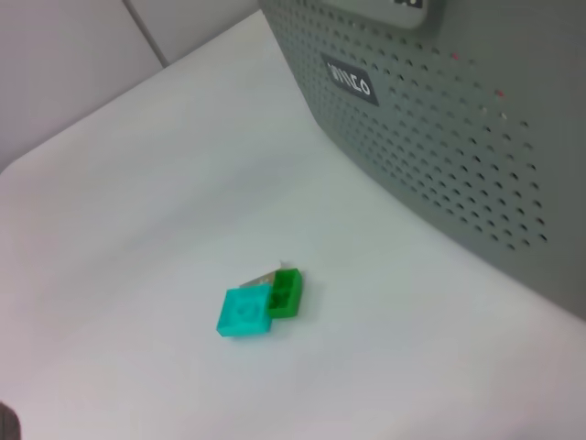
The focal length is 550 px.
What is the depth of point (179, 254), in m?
0.43
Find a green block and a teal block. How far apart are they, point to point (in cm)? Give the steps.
Green block: at (286, 293), depth ≈ 34.6 cm
Teal block: at (244, 316), depth ≈ 34.2 cm
Offset across the image ≈ 2.9 cm
Depth offset = 34.6 - 34.2 = 0.4 cm
Total distance = sqrt(offset across the image^2 + depth offset^2) = sqrt(2.9^2 + 0.4^2) = 2.9 cm
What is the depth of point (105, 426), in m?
0.35
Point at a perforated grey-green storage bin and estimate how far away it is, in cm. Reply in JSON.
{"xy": [454, 100], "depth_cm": 22.6}
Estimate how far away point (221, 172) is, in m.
0.49
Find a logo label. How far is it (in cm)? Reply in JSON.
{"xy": [351, 78], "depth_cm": 30.4}
